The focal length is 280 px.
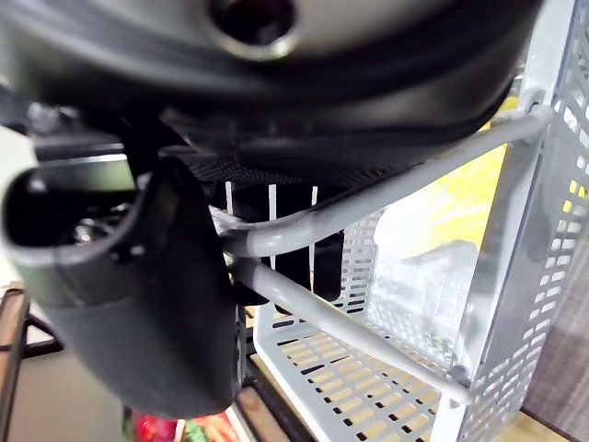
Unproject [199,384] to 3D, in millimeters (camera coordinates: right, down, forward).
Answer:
(-24, 38, 66)

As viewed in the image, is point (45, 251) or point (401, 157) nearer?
point (45, 251)

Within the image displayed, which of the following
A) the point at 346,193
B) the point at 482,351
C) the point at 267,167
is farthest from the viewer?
the point at 482,351

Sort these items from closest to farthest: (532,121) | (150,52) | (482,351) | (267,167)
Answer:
(150,52)
(267,167)
(532,121)
(482,351)

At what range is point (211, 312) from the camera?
0.06 metres

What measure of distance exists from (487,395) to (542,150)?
178 millimetres

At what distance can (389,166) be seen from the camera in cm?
6.8

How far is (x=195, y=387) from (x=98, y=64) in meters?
0.07

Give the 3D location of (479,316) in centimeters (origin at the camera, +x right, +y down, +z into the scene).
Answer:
(10.7, 5.5, 16.6)

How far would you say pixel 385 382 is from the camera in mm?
288

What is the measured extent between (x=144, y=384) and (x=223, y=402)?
0.02 meters

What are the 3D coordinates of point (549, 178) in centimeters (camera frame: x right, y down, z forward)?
(13.0, -2.4, 14.3)

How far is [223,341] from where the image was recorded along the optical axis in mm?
69

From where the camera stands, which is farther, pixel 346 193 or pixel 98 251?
pixel 346 193

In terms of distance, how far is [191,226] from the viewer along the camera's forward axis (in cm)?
5.7

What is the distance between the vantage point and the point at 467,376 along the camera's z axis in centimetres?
17.4

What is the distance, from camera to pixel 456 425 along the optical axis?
19.6 centimetres

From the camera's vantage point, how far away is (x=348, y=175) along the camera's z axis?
7.1 centimetres

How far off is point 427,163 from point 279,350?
0.27 meters

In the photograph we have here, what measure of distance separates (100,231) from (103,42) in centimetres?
2.8

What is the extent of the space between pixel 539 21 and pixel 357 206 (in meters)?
0.14

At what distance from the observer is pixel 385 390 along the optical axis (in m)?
0.28
